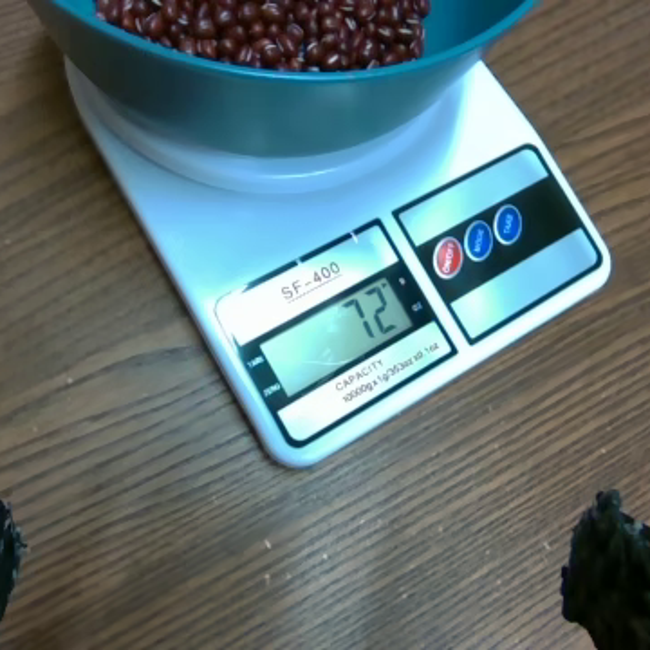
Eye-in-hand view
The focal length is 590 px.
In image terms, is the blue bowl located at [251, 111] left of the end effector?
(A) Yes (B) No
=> (A)
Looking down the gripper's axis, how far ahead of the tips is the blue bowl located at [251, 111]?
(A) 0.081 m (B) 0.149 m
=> (A)
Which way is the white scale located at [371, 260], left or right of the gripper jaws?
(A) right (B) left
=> (A)
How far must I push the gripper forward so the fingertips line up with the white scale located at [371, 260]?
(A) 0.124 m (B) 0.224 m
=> (A)
